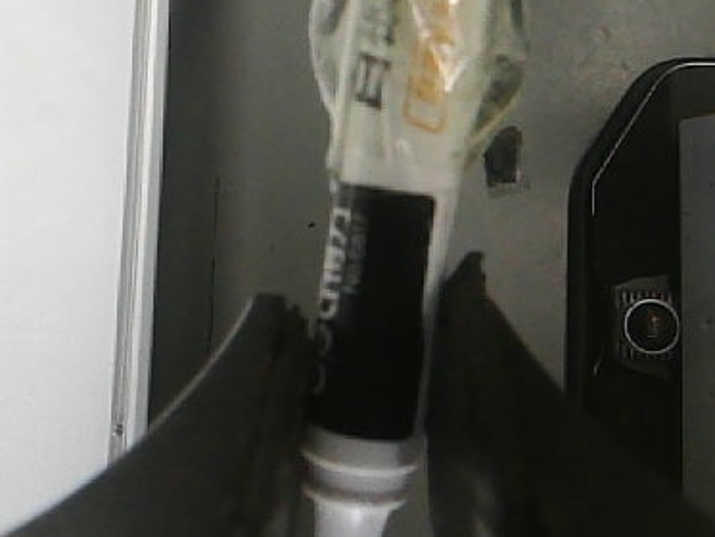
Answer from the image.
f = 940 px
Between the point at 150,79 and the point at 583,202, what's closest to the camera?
the point at 150,79
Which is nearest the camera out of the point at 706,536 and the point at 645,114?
the point at 706,536
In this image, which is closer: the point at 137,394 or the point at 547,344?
the point at 137,394
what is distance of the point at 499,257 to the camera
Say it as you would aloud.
one hundred six centimetres
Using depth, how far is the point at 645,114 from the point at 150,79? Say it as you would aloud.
sixty-two centimetres
